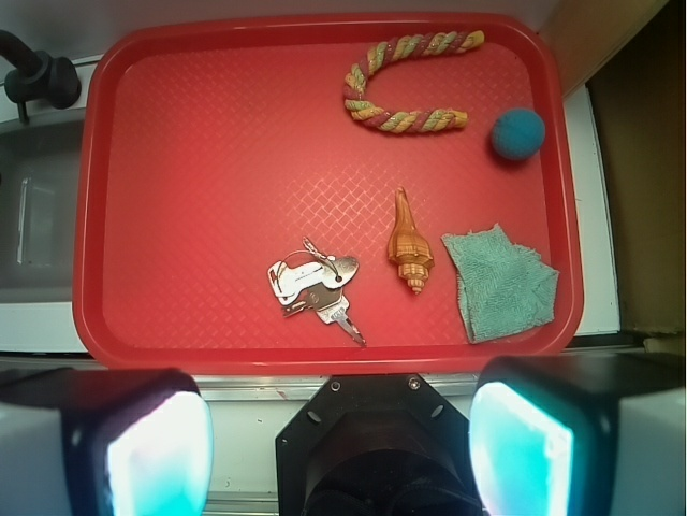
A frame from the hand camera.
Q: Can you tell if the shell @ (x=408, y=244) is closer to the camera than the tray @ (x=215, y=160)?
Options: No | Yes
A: Yes
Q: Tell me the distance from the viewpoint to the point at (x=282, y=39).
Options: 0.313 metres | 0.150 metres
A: 0.313 metres
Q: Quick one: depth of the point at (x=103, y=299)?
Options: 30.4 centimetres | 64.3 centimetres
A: 30.4 centimetres
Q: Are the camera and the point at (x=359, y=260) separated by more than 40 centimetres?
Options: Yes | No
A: No
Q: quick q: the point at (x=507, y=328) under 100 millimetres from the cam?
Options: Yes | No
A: No
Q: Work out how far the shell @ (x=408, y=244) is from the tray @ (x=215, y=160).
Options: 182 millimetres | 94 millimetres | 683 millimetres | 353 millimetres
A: 182 millimetres
